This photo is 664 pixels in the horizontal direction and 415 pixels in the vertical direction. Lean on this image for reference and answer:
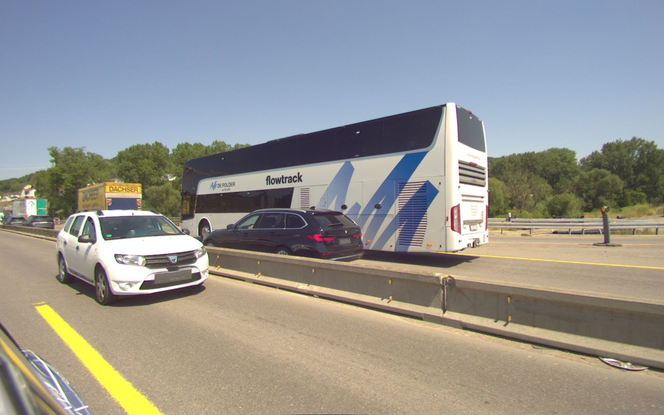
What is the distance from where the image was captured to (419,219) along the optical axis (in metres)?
8.65

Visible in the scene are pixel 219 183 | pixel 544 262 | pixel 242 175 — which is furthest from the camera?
pixel 219 183

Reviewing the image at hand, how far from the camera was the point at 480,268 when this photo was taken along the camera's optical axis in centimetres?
819

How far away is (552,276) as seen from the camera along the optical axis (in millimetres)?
6978

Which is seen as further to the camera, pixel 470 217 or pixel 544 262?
pixel 544 262

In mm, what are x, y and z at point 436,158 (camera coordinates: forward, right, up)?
(8386, 2661, 1124)

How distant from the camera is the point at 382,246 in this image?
9327 mm

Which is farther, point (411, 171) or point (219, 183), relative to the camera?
point (219, 183)

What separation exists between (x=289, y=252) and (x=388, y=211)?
320 centimetres

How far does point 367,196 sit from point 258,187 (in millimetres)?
4981

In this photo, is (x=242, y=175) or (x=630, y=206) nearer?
(x=242, y=175)

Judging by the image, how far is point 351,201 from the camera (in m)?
10.0

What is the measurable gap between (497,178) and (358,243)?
4.97 meters

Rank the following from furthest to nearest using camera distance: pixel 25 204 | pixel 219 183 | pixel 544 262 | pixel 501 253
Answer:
pixel 25 204
pixel 219 183
pixel 501 253
pixel 544 262

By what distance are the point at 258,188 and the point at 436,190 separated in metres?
6.96

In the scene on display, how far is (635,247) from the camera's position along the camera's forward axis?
1245 centimetres

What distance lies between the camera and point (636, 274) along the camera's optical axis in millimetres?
7140

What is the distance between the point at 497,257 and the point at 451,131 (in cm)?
410

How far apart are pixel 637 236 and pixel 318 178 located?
59.7 feet

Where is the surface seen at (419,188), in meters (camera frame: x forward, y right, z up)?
(8.64, 2.32, 0.43)

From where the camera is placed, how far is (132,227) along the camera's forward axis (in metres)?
8.81

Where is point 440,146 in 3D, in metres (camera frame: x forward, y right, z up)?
(8.29, 2.73, 1.40)

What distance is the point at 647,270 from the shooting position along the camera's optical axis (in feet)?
24.7
